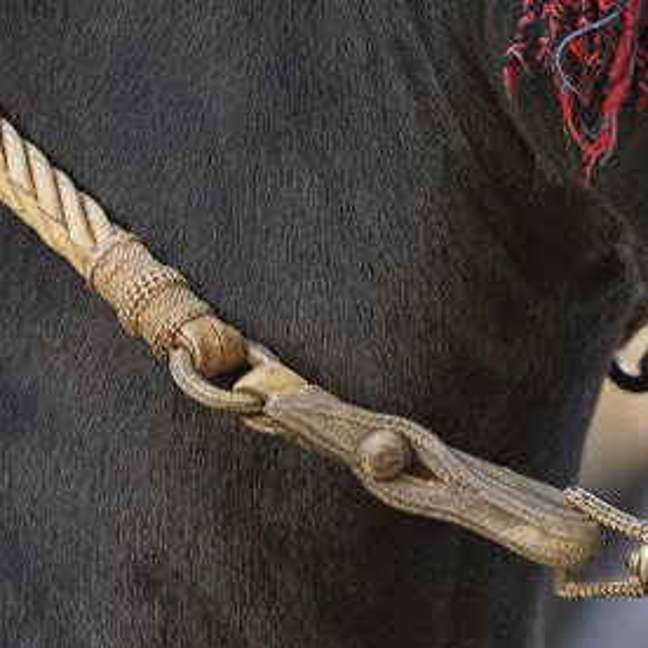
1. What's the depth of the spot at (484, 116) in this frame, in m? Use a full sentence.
From where the picture was taken, the spot at (484, 116) is about 1.073 m away.
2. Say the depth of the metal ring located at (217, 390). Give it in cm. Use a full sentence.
The metal ring located at (217, 390) is at a depth of 105.0 cm.
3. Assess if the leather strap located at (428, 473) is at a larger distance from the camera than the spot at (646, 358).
No.
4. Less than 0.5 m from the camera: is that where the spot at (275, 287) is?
No.
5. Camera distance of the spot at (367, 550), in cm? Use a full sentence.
The estimated depth of the spot at (367, 550) from the camera is 112.2 cm.
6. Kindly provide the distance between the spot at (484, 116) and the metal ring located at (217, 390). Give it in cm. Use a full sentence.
distance from the spot at (484, 116) to the metal ring located at (217, 390) is roughly 13.6 cm
